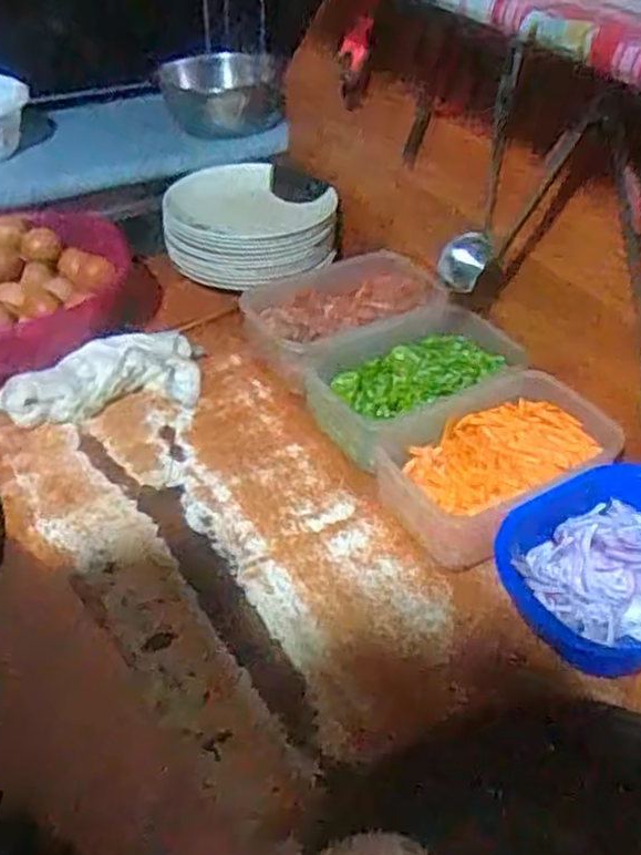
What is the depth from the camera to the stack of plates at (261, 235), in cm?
110.2
